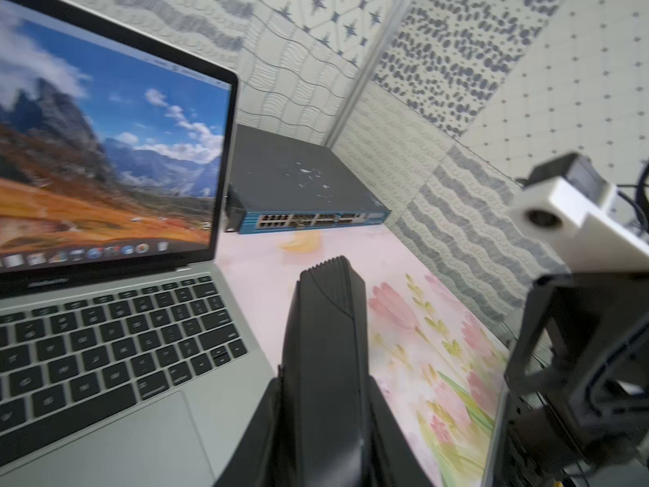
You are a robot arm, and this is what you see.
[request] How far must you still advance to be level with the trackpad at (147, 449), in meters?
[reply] 0.049 meters
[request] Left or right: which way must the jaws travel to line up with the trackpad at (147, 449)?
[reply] left
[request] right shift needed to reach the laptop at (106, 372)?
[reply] no
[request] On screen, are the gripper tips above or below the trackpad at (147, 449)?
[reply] above
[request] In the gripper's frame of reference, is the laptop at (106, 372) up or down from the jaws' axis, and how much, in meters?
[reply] down by 0.099 meters
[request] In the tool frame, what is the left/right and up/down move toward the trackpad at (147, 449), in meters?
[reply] left by 0.127 meters; down by 0.129 meters
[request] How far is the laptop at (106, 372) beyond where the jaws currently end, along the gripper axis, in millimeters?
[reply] 85 millimeters
